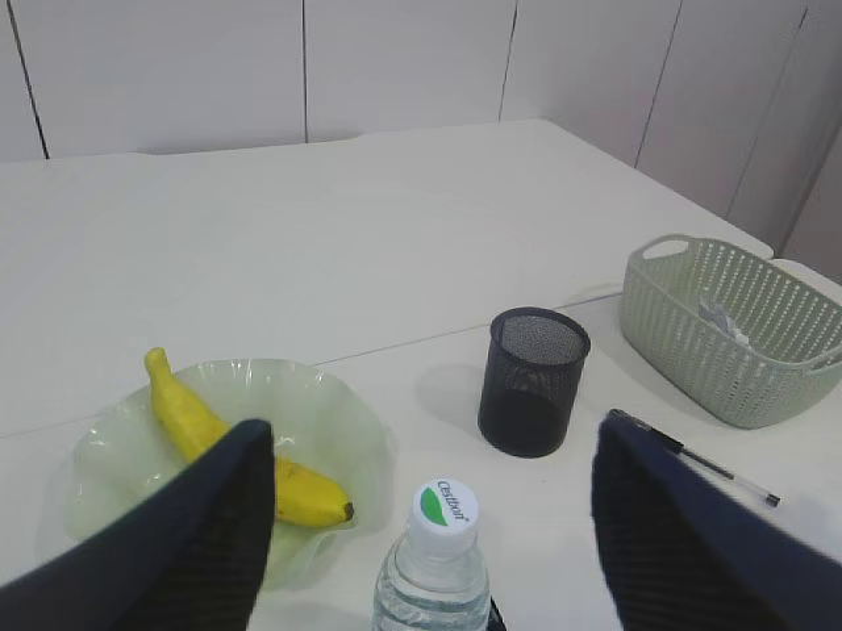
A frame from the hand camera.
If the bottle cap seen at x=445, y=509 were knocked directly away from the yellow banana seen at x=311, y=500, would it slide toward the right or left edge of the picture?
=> Right
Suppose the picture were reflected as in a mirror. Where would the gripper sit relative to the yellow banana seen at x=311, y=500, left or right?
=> Left
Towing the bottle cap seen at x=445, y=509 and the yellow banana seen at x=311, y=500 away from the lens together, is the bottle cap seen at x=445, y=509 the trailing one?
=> Yes
